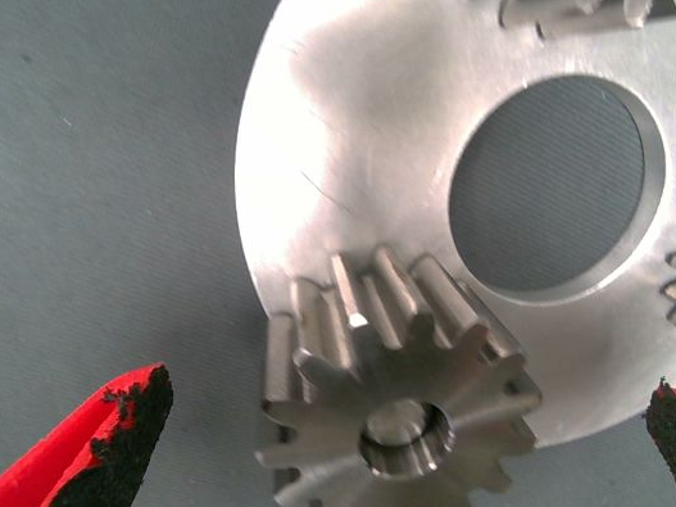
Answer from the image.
Between the point at (412, 351) and the point at (450, 140), the one closer to the camera is the point at (412, 351).
The photo places the point at (575, 42) at a depth of 0.100 meters.
The vector from the point at (412, 351) to the point at (450, 140) has a length of 0.047 meters.
